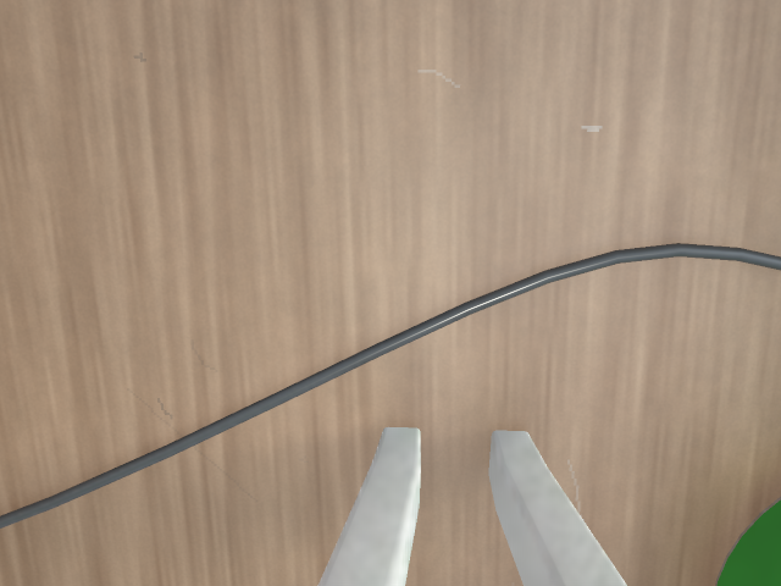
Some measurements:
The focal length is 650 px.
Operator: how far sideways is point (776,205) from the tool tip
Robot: 0.075 m to the right.
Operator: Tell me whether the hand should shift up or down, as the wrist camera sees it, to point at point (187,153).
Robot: Up.
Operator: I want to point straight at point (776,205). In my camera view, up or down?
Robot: Up.
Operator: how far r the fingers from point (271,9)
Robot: 0.116 m.
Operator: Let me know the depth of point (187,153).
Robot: 0.153 m.
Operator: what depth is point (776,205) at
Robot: 0.155 m.
